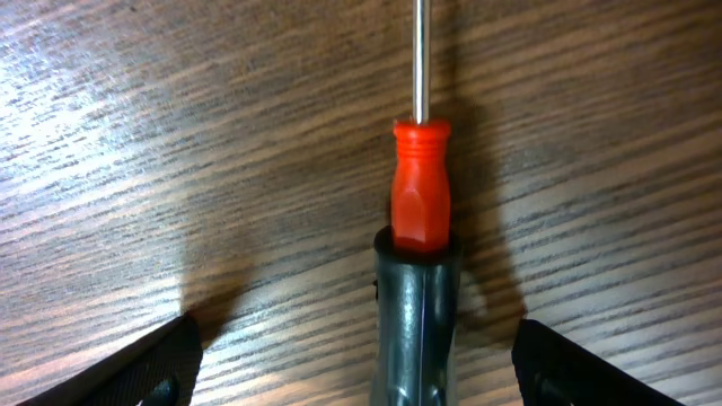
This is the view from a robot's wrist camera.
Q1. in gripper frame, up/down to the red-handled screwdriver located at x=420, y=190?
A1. up by 45 mm

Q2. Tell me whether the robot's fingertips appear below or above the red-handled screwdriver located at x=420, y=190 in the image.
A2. below

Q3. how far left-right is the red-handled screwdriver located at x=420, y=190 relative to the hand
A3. right by 12 mm

